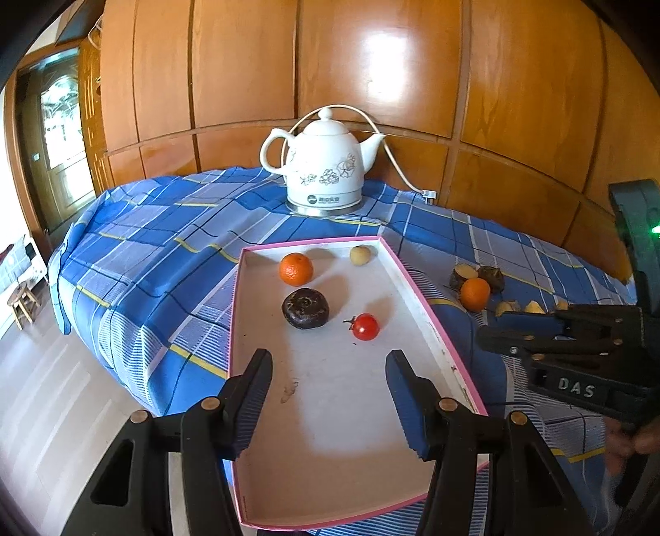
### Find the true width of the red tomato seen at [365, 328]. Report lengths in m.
0.024

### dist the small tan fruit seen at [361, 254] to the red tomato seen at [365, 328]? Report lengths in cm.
12.3

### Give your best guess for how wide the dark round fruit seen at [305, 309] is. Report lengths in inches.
1.8

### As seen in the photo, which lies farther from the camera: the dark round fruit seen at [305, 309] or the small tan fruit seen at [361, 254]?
small tan fruit

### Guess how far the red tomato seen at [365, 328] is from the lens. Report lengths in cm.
22.7

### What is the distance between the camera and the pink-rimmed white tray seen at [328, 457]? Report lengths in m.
0.158

